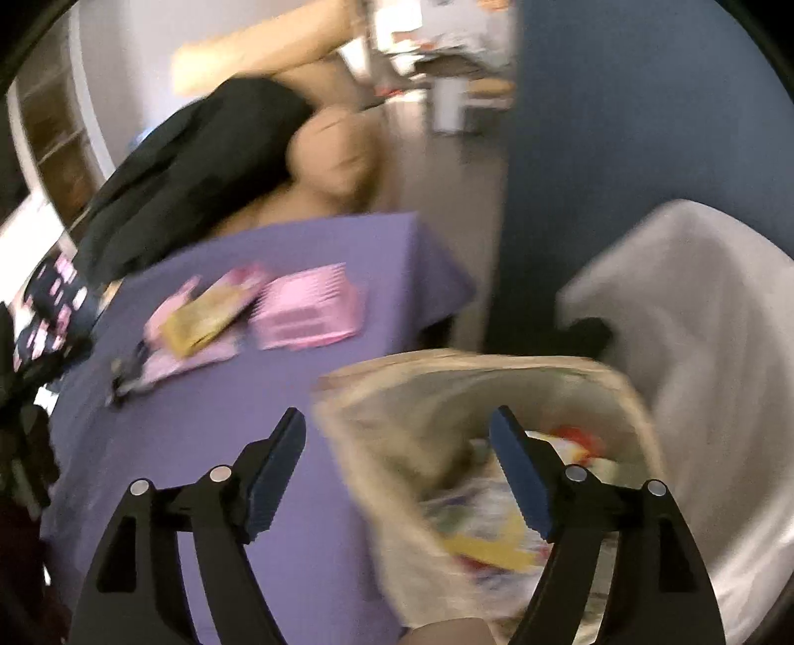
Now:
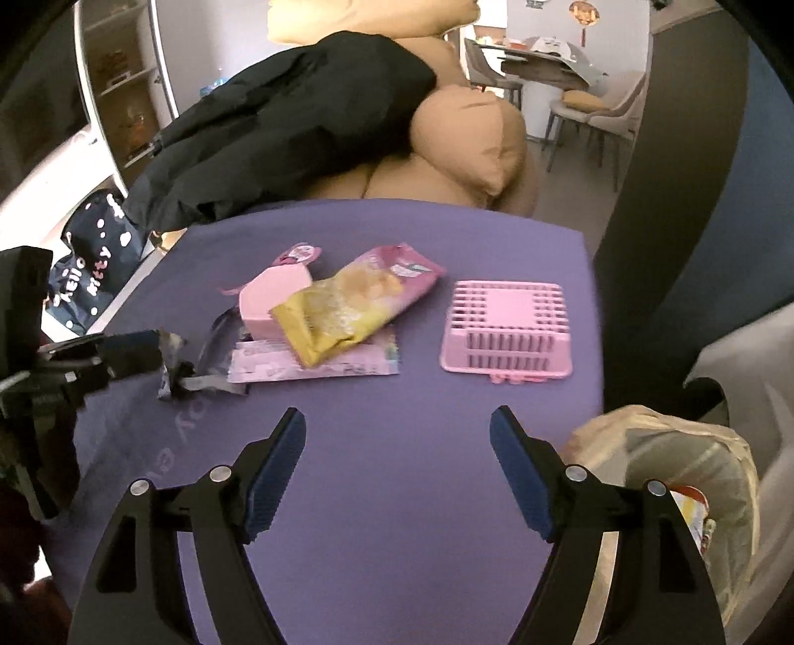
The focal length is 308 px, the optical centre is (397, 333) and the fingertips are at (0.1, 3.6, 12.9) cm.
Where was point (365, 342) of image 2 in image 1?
[218, 338]
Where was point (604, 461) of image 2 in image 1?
[364, 398]
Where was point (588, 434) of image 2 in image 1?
[347, 377]
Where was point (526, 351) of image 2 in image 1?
[307, 320]
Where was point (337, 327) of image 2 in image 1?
[198, 331]
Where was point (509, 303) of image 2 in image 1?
[298, 287]
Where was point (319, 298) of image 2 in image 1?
[187, 314]
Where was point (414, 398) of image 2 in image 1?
[248, 373]
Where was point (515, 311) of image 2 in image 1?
[300, 292]
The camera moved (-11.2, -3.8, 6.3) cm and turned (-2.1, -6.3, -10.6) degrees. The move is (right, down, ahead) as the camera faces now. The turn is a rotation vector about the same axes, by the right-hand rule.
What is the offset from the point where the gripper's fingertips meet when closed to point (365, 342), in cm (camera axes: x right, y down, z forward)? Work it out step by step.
Match in image 1: (218, 338)
Lens distortion: too large to triangulate
Depth ≈ 20.0 cm
Right of the camera = (x - centre x) * depth / focal length = (365 - 397) * 20.0 / 308 = -2.1 cm
Down from the camera = (y - centre y) * depth / focal length = (342 - 333) * 20.0 / 308 = 0.6 cm
Offset = (right, down, depth) - fingertips = (-2.1, 0.6, 20.0) - (0.1, 3.6, 12.9) = (-2.2, -3.0, 7.1) cm
Between the fingers? no
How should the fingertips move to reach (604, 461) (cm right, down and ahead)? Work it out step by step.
Match in image 1: (364, 398)
Lens distortion: too large to triangulate
Depth ≈ 12.4 cm
Right of the camera ≈ 10.8 cm
Down from the camera ≈ 6.7 cm
Offset = (right, down, depth) - fingertips = (10.8, 6.7, 12.4) - (0.1, 3.6, 12.9) = (10.7, 3.1, -0.5) cm
Between the fingers? no
